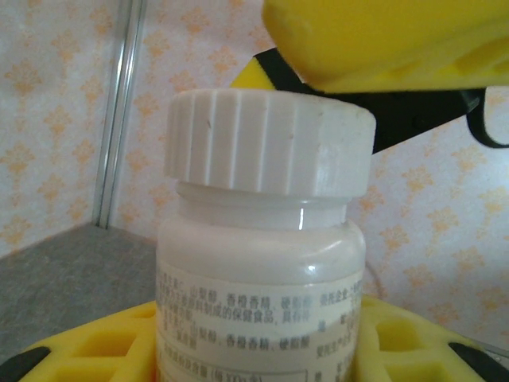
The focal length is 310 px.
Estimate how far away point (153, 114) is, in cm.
66.5
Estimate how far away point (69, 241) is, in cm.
60.0
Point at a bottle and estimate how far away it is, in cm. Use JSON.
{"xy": [260, 251], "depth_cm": 4.7}
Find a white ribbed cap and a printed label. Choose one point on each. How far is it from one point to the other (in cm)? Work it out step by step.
White ribbed cap: at (242, 139), depth ≈ 4.6 cm
Printed label: at (225, 332), depth ≈ 4.8 cm
Difference in the image plane ≈ 2.9 cm
Depth difference = 4.8 − 4.6 = 0.2 cm
Total distance = √(difference in the image plane² + depth difference²) = √(2.9² + 0.2²) = 2.9 cm
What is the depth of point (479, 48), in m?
0.048
